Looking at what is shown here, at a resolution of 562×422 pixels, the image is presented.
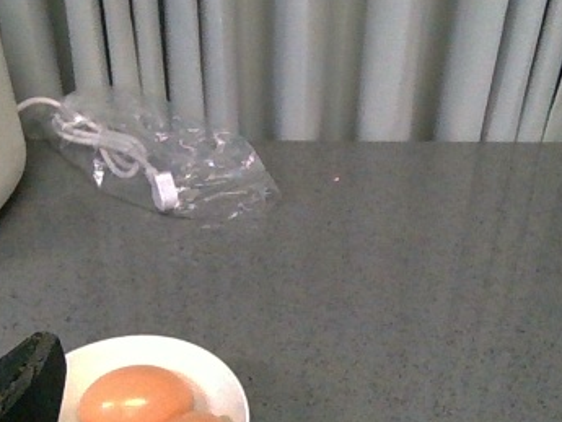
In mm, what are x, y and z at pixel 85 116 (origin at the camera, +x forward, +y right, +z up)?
(636, -194, 94)

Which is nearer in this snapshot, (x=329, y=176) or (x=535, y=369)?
(x=535, y=369)

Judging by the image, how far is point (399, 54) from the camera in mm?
675

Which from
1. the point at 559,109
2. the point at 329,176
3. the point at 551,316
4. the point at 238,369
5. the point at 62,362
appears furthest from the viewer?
the point at 559,109

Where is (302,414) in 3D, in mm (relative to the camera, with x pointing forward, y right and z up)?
(370, 12, -116)

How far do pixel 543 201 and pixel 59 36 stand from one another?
497 mm

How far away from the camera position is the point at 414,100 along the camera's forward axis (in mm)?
724

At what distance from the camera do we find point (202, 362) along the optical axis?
0.349 m

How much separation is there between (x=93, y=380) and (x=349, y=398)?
5.74 inches

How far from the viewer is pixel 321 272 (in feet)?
1.604

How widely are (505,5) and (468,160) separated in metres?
0.162

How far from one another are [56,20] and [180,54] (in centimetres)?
12.8

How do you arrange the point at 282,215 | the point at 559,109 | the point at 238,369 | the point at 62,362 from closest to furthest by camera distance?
the point at 62,362 → the point at 238,369 → the point at 282,215 → the point at 559,109

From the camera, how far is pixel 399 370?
0.401 m

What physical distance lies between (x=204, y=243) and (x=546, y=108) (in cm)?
42.7

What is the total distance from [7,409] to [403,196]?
53.6 centimetres

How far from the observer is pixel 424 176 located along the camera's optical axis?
62.7cm

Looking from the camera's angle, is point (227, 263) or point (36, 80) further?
point (36, 80)

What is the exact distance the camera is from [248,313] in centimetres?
44.7

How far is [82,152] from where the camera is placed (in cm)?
63.0

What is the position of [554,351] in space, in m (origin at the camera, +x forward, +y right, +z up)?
(0.419, 0.175, -0.090)

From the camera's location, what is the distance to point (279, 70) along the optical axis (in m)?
0.704

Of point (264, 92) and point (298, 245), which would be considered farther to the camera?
point (264, 92)
